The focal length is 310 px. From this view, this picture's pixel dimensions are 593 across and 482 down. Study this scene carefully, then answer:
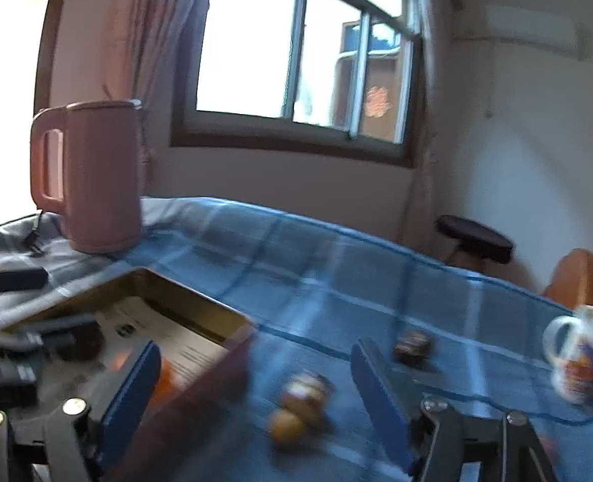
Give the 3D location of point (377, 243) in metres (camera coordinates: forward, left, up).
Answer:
(0.438, -0.118, -0.003)

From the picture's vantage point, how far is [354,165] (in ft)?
6.118

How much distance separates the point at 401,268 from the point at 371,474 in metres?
0.285

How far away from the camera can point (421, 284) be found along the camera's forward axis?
1.283ft

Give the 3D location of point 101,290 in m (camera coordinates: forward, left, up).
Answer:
(0.247, 0.183, -0.045)

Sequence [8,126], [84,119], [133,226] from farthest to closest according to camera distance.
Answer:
[8,126] > [133,226] > [84,119]

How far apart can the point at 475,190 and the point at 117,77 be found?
8.199 feet

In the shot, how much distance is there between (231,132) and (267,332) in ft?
3.819

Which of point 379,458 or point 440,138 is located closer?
point 379,458

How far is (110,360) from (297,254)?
28.0 centimetres

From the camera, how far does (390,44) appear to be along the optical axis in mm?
1882

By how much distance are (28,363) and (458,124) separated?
2.802 m

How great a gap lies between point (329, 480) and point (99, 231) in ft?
1.400

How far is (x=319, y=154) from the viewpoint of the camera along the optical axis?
1647 millimetres

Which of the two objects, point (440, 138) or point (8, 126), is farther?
point (440, 138)

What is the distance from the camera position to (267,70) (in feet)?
4.507

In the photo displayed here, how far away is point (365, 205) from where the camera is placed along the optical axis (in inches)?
81.68

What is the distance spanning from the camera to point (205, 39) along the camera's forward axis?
109.8 cm

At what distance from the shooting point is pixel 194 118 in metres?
1.176

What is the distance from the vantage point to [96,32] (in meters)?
0.733

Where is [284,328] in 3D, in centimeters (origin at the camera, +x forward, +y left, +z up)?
(31.2, 1.2, -9.0)

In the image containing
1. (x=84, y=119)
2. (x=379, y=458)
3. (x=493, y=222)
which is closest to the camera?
(x=379, y=458)

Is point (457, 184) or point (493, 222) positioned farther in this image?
point (457, 184)
